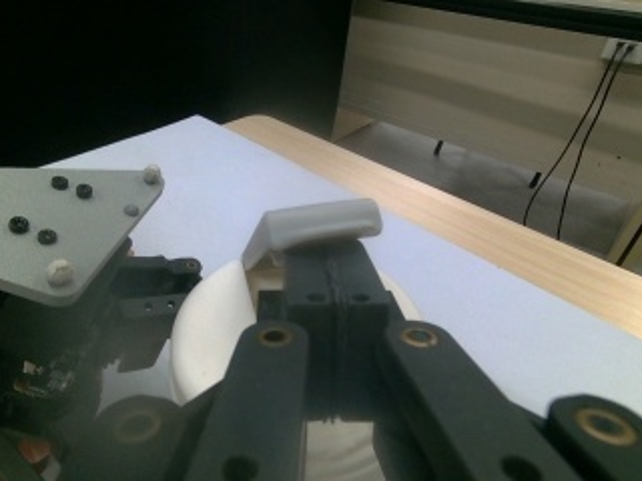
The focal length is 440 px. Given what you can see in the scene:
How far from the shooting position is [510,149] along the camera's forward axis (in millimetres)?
1392

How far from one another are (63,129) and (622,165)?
1.352 metres

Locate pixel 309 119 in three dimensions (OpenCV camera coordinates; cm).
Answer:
(-3.5, -35.3, 126.9)

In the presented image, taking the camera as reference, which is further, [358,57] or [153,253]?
[358,57]

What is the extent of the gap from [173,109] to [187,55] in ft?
0.346

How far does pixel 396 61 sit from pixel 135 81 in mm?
970

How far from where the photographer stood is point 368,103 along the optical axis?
1611 mm

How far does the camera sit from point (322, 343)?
8.1 centimetres

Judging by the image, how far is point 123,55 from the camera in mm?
701

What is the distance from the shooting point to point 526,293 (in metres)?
0.318

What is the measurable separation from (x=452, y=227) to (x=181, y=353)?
1.130 feet

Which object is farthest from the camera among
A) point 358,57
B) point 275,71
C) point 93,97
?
point 358,57

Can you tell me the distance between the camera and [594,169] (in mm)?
1290

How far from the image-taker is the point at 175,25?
76.5cm

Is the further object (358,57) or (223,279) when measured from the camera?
(358,57)

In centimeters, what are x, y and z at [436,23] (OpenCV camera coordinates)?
(33.9, -64.7, 132.6)

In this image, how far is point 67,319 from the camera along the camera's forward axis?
4.51 inches
